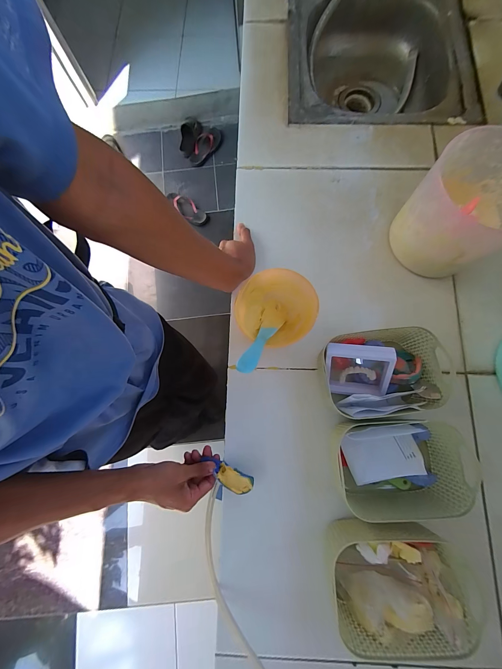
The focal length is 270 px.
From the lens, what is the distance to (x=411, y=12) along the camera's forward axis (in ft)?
2.118

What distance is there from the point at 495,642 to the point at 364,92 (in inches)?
44.96

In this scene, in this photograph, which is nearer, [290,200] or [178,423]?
[290,200]

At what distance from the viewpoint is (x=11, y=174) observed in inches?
6.81

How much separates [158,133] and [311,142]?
1.375 meters

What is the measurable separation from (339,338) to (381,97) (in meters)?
0.760

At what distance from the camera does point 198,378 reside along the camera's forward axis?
723mm

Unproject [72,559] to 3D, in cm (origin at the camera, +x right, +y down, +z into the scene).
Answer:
(-73.5, 92.7, 110.0)

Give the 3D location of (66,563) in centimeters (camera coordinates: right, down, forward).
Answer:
(-75.8, 94.0, 109.5)

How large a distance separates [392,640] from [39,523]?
1.442ft

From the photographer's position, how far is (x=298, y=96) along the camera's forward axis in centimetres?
55.7

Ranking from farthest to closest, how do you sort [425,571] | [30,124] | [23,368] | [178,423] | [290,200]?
1. [178,423]
2. [290,200]
3. [425,571]
4. [23,368]
5. [30,124]

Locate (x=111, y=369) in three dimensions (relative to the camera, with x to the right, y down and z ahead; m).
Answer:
(-0.166, 0.042, 0.318)

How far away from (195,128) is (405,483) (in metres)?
1.828

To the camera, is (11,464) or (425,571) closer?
(11,464)

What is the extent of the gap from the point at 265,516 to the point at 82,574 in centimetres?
118.6

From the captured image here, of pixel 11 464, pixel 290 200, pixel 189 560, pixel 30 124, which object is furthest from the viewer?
pixel 189 560

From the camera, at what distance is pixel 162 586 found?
3.627ft

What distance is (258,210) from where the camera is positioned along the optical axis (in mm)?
516

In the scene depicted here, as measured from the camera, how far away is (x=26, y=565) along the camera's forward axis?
1099mm

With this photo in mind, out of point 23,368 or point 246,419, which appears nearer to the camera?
point 23,368

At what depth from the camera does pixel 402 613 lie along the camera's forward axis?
1.055 ft

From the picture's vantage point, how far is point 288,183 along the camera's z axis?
523 millimetres
